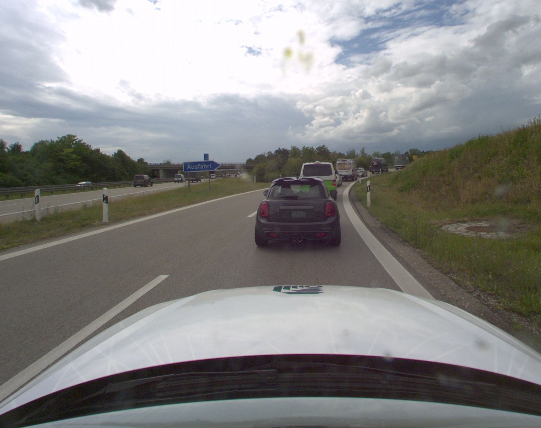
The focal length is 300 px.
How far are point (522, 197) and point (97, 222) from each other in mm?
12937

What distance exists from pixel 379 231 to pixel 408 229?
85 centimetres

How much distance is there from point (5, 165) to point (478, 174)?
6726 cm

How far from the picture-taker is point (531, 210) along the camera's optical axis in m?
7.18

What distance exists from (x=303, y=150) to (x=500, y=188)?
62879 millimetres

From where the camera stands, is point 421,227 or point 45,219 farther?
point 45,219

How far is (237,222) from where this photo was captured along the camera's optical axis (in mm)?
9432

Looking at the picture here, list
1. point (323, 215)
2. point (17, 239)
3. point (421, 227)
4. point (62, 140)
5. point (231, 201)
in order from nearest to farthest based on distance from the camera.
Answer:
point (323, 215), point (421, 227), point (17, 239), point (231, 201), point (62, 140)

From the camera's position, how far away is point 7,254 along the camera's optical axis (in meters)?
6.37

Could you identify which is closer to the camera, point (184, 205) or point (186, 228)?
point (186, 228)

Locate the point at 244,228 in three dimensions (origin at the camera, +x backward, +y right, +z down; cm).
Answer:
(-859, -68, 35)

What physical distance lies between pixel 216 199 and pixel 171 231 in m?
8.97

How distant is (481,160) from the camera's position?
13013mm

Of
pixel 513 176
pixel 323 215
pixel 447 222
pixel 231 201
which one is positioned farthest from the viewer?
pixel 231 201

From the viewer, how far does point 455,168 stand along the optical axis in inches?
574

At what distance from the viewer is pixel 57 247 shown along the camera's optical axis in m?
6.89

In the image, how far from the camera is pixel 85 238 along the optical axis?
25.6ft

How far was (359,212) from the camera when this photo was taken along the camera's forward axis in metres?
11.0

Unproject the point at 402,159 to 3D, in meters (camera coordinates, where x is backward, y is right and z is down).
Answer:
(-66.73, 30.70, -12.44)

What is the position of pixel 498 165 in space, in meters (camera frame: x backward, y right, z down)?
(-11.32, 9.19, -1.89)

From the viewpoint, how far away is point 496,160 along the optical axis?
12235 millimetres

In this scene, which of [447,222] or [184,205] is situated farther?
[184,205]

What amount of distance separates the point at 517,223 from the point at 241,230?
22.9 feet
